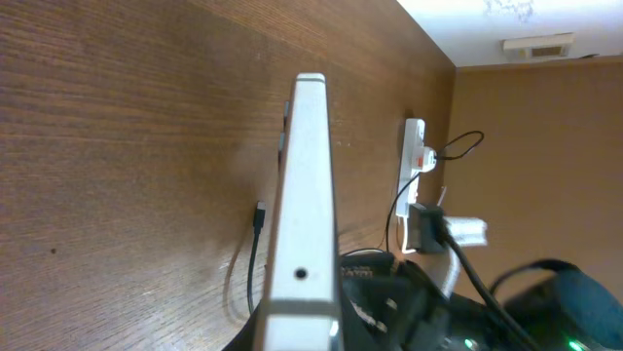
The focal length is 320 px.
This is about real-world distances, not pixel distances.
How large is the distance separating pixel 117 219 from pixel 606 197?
100.5 centimetres

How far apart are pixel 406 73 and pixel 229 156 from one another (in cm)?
46.4

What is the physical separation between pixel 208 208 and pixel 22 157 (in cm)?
13.2

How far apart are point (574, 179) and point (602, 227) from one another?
126mm

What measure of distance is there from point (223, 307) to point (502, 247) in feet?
2.877

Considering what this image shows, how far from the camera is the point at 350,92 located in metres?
0.455

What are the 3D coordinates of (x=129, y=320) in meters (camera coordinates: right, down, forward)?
(-0.134, 0.106, 0.231)

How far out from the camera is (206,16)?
25.3cm

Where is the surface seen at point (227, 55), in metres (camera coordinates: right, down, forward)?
(-0.074, -0.105, 0.273)

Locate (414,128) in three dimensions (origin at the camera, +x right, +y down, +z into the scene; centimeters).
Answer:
(21.0, -9.8, 64.8)

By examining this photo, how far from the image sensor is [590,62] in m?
0.772

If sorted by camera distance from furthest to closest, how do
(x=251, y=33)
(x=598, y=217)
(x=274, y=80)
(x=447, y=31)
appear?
1. (x=598, y=217)
2. (x=447, y=31)
3. (x=274, y=80)
4. (x=251, y=33)

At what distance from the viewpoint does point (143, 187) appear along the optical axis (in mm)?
228

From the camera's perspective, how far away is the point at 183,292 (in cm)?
26.6

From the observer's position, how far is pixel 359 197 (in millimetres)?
522

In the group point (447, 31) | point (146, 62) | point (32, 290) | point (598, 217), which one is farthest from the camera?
point (598, 217)

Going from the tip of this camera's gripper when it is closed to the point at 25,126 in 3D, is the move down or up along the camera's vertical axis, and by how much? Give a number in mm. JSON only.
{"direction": "up", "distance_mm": 61}

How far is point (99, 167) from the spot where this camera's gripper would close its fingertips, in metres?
0.179

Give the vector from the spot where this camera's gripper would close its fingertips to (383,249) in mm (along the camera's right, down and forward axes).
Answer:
(144, 113, 542)

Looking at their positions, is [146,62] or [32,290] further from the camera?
[146,62]

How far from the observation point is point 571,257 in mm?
801

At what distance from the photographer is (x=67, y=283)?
196 millimetres

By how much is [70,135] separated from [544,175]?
3.293 feet

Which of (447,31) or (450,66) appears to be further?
(450,66)

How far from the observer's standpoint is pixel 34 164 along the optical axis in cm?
17.6

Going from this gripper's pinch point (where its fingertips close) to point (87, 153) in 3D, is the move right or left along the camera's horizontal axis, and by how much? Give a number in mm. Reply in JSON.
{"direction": "left", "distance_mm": 140}

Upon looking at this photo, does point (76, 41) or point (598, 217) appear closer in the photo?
point (76, 41)
